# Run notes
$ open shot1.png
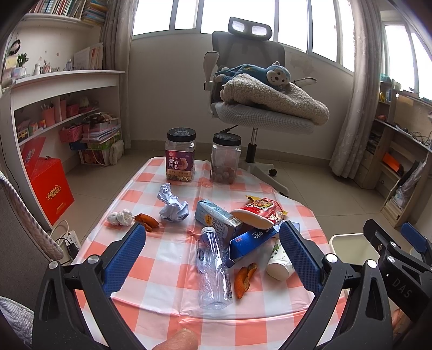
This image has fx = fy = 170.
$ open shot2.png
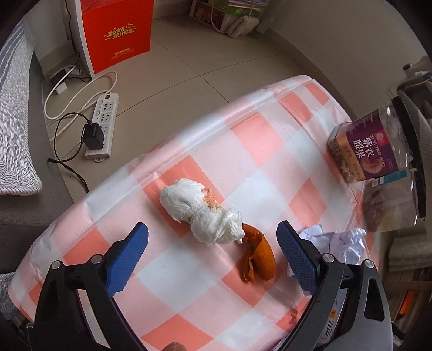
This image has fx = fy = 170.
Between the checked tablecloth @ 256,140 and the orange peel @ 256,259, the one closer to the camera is the orange peel.
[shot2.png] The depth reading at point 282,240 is 10.2 centimeters.
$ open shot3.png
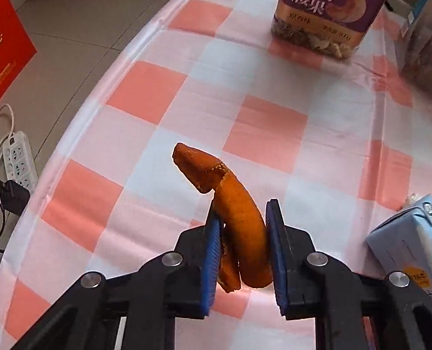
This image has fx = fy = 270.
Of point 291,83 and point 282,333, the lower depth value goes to point 282,333.
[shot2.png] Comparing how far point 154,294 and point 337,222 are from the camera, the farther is point 337,222.
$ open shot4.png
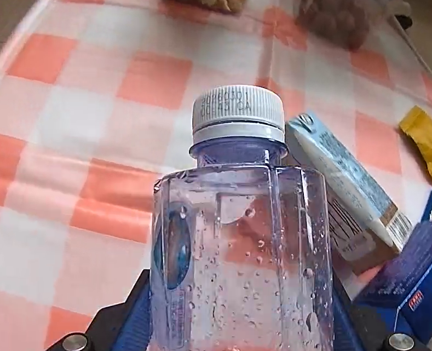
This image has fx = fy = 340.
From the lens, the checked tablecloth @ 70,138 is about 24.4 centimeters away.
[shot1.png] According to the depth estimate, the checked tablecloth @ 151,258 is 30.3 centimeters from the camera.
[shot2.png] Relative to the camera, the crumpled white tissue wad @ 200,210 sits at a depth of 11.7 centimeters.
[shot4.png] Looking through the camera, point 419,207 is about 28.5 centimeters away.
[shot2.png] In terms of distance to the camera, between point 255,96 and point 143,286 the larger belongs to point 255,96.
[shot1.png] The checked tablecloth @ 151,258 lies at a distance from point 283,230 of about 29.7 centimeters.
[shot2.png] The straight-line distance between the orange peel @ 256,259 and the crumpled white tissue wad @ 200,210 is 7.3 centimeters.
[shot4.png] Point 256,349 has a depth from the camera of 7.8 centimeters.
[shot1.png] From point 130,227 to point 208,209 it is 20.3 centimeters.
